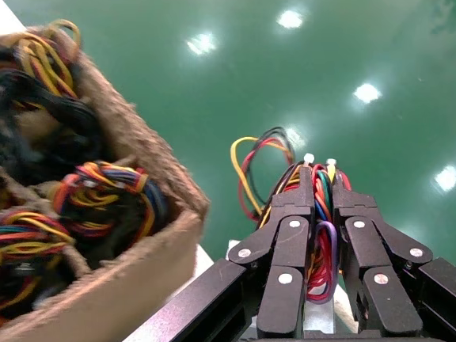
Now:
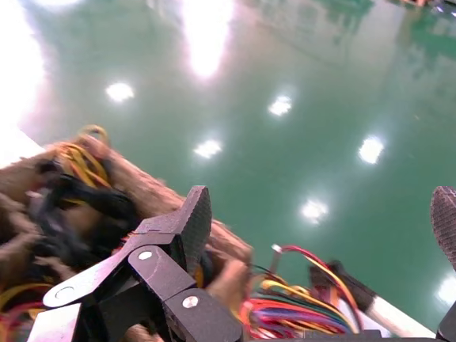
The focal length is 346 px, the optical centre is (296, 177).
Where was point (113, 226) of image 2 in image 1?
[72, 140]
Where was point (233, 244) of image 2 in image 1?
[192, 194]
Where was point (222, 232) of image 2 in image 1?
[185, 179]
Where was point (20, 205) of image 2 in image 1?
out of view
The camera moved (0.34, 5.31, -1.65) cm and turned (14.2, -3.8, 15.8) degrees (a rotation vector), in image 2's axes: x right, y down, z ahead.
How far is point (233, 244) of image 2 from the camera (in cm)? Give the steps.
Same point in image 1: (192, 194)
Lens distortion: small
Without the rotation = (192, 194) rotated by (-14.2, 3.8, -15.8) degrees = (232, 307)
Parallax in y = 307 - 244 = 63 px
Pixels from centre = 307 - 177 = 130 px
Depth = (focal length · move down - pixels from centre · move ahead) / parallax = (346 · 5.31 - 130 · (-1.65)) / 63 = (1837.26 - (-214.5)) / 63 = 2051.76 / 63 = 32.6 cm
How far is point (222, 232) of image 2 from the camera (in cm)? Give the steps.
Same point in image 1: (185, 179)
Lens distortion: small
Without the rotation = (185, 179) rotated by (-14.2, 3.8, -15.8) degrees = (222, 293)
Parallax in y = 293 - 232 = 61 px
Pixels from centre = 293 - 177 = 116 px
Depth = (focal length · move down - pixels from centre · move ahead) / parallax = (346 · 5.31 - 116 · (-1.65)) / 61 = (1837.26 - (-191.4)) / 61 = 2028.66 / 61 = 33.3 cm
